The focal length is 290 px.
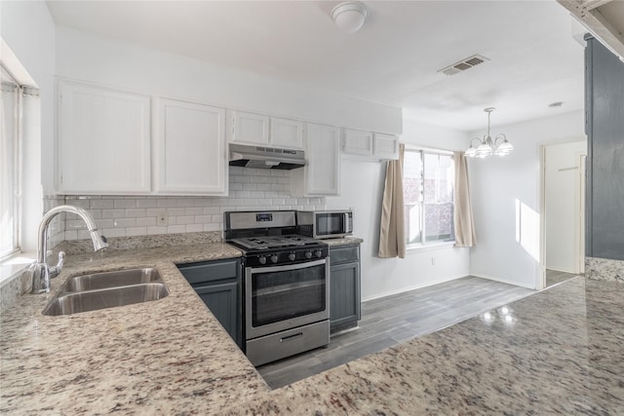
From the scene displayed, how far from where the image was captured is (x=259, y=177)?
3068 mm

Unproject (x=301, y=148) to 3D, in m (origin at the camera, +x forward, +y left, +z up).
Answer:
(2.93, 0.10, 0.59)

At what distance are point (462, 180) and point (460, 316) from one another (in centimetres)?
239

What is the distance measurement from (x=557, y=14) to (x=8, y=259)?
3.37 meters

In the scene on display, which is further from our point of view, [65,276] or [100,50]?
[100,50]

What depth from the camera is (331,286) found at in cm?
287

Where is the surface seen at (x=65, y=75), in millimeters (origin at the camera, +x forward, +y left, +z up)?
(2006, 1686, 908)

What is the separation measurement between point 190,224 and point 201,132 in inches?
33.2

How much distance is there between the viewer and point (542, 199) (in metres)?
4.28

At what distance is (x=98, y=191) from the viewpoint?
2107mm

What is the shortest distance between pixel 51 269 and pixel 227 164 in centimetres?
147

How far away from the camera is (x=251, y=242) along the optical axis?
8.65 ft

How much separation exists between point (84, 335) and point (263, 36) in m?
2.07

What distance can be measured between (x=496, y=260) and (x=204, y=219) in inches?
182

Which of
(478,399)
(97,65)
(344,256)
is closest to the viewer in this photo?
(478,399)

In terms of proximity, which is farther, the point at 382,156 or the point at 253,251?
the point at 382,156

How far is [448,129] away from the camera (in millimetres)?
4863

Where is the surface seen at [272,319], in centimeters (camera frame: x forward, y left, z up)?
(240, 32, -91)

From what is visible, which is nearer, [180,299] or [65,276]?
[180,299]

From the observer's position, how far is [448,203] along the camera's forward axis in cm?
500

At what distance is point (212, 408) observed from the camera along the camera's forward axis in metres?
0.55

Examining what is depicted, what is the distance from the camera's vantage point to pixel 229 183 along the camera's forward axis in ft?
9.54

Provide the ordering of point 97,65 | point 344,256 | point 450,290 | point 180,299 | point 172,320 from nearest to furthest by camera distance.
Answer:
point 172,320 → point 180,299 → point 97,65 → point 344,256 → point 450,290
